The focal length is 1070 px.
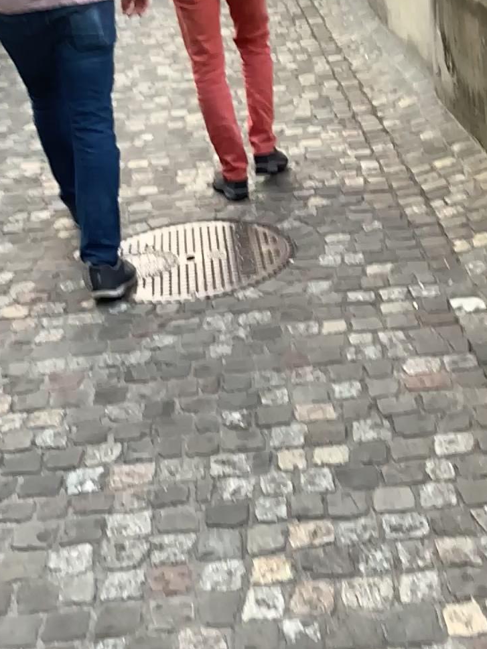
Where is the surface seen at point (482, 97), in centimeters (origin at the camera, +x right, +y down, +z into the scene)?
(97, -92, 427)

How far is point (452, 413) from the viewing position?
2698 millimetres

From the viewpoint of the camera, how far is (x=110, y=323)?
11.1ft

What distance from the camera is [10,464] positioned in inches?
107

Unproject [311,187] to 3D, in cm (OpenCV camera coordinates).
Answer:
(27, -55, 427)

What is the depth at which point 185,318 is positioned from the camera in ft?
11.0

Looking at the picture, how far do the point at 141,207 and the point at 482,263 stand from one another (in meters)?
1.49

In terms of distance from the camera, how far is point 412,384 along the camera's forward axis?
9.36 feet

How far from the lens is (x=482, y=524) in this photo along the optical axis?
231 centimetres

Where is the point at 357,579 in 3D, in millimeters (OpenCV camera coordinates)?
(229, 511, 2200)

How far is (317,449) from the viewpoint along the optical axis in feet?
8.62

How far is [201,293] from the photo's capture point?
3520 mm

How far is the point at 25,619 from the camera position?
7.23 feet
